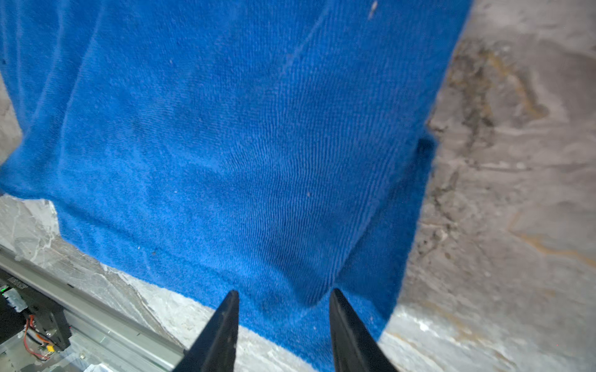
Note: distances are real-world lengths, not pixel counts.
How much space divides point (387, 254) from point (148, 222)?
0.449 feet

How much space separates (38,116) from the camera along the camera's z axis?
0.434 ft

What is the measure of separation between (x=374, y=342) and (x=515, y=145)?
74 mm

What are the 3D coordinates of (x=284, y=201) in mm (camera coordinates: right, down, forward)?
(0, 9, 98)

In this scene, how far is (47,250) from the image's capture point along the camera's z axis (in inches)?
9.21

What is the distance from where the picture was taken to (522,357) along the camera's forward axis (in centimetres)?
8.5

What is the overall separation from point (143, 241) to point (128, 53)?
107 mm

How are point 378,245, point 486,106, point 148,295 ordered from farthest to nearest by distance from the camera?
point 148,295 → point 378,245 → point 486,106

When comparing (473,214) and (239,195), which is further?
(239,195)

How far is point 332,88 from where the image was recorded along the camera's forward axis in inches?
3.01

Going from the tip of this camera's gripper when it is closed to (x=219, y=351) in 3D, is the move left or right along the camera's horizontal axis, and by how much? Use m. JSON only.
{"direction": "left", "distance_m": 0.019}

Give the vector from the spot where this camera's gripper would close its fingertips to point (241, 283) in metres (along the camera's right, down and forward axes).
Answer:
(-0.025, 0.005, 0.028)

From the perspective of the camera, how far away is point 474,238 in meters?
0.079

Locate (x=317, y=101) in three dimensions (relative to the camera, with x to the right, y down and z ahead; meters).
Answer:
(0.012, -0.029, 0.079)

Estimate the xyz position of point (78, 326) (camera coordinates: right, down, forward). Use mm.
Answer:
(-272, 179, 274)

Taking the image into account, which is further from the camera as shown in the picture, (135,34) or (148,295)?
(148,295)

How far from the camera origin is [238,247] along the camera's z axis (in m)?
0.114

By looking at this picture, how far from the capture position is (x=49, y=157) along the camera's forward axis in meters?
0.146

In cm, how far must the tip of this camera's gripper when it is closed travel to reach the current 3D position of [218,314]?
3.0

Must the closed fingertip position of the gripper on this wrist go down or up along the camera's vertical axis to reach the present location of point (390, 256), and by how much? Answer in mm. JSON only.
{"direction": "up", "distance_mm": 20}

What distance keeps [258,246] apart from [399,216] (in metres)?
0.069

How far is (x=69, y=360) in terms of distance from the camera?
31.7cm

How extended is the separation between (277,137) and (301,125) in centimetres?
1.1

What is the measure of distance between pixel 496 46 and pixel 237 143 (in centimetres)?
9.2

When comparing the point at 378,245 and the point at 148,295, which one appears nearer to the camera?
the point at 378,245

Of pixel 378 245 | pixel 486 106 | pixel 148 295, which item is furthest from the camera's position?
pixel 148 295

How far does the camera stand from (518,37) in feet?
0.198
